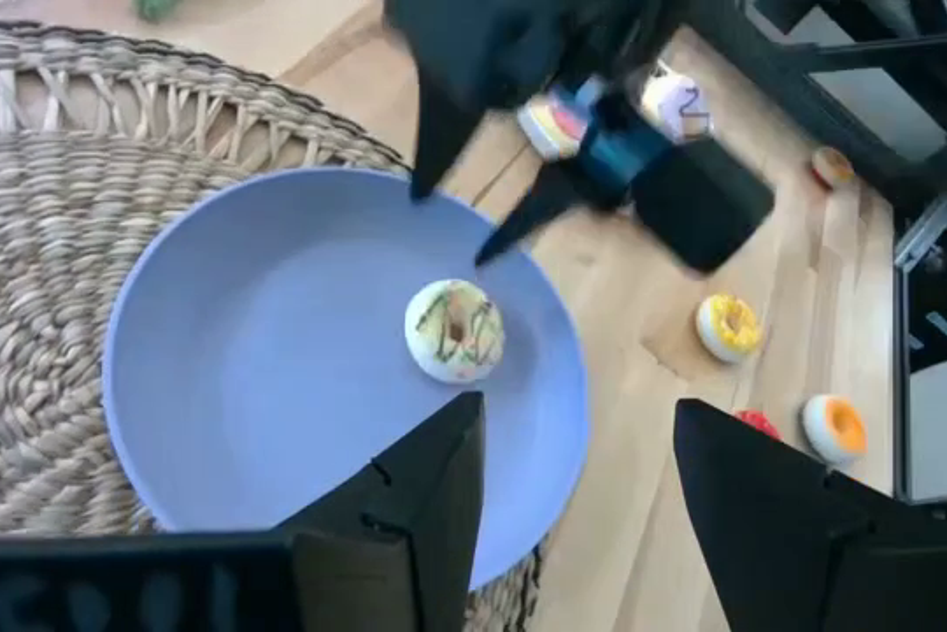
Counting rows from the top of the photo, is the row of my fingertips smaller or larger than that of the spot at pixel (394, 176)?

The row number is larger for the fingertips.

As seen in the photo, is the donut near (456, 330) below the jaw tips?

No.

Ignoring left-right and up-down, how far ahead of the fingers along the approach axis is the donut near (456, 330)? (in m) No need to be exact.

0.15 metres from the fingertips.

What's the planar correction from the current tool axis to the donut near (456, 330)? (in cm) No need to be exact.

It's 5 centimetres left and 4 centimetres down in the gripper's frame.

